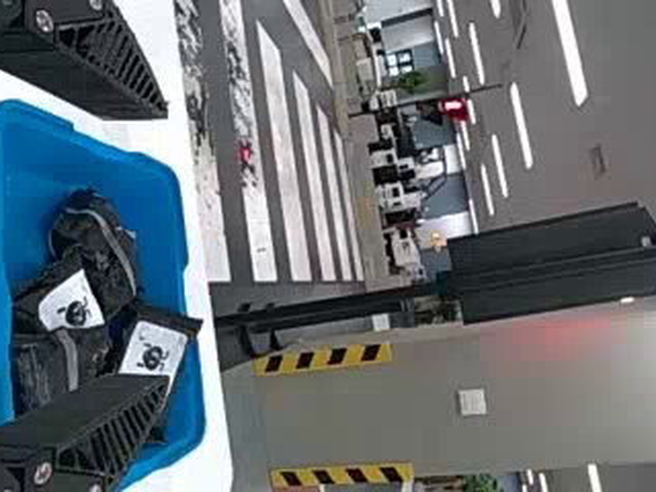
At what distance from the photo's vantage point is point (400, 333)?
2713 mm

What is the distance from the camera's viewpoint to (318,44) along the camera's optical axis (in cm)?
628.9

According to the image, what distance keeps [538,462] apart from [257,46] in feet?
11.335

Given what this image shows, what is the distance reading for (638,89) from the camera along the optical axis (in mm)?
3206

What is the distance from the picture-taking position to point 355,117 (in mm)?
7161

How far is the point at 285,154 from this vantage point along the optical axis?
384.0 centimetres

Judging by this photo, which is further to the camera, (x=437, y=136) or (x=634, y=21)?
(x=437, y=136)

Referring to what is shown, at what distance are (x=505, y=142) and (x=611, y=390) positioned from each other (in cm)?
515.0

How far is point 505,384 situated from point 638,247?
1026 mm

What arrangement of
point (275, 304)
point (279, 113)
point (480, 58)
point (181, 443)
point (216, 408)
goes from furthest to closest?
point (480, 58) > point (279, 113) > point (275, 304) > point (216, 408) > point (181, 443)

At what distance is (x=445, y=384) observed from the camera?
2325 mm

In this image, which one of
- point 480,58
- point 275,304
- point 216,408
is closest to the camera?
point 216,408

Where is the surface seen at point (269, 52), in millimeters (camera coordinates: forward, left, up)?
(3929, 517, 1720)

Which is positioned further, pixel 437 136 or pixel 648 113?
pixel 437 136

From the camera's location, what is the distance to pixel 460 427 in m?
2.288

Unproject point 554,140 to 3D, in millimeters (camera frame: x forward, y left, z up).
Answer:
(5009, -2573, 1201)

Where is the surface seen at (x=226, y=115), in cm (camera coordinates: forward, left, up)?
(281.3, 64.1, 82.5)

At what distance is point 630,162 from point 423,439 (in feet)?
9.206

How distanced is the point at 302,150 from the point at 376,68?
130.31 inches

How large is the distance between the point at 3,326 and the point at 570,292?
5.686ft

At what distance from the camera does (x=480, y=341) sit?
2301mm

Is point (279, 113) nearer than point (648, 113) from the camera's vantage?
No

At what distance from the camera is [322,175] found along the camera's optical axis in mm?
5187
